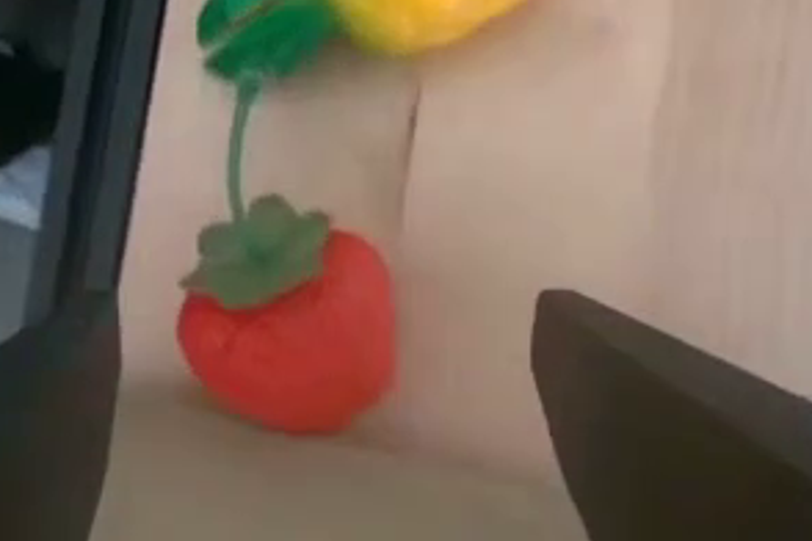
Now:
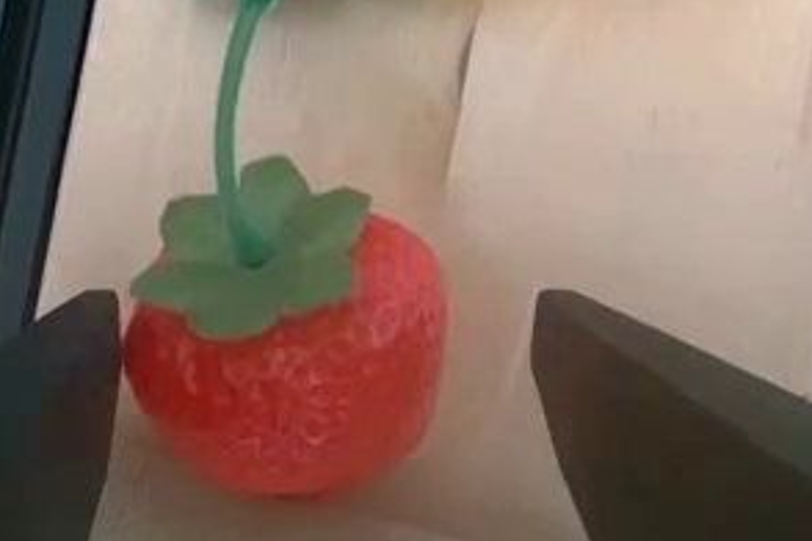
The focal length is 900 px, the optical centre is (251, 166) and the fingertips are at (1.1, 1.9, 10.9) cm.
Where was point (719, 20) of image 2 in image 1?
[590, 89]
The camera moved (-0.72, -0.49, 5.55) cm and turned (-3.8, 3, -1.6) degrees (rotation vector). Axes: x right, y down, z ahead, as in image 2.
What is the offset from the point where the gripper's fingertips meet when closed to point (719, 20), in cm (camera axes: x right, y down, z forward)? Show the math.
Same point in image 1: (590, 89)
Lens distortion: small
With the camera's turn undone = (590, 89) rotated by (3.8, -3, 1.6) degrees = (542, 39)
Disparity in x = 542 - 719 = -177 px
Pixels from centre = 542 - 251 = 291 px
Depth = (focal length · move right - pixels from centre · move ahead) / disparity = (900 · (-0.72) - 291 · 5.55) / (-177) = (-648 - 1615.05) / (-177) = -2263.05 / (-177) = 12.8 cm
Right of the camera = (x - centre x) · depth / focal length = (719 - 251) · 12.8 / 900 = 6.7 cm
Down from the camera = (y - centre y) · depth / focal length = (20 - 166) · 12.8 / 900 = -2.1 cm
From the fingertips = (right, down, depth) - fingertips = (6.7, -2.1, 12.8) - (1.1, 1.9, 10.9) = (5.6, -4.0, 1.9) cm
Would the fingertips close on that exact spot? no
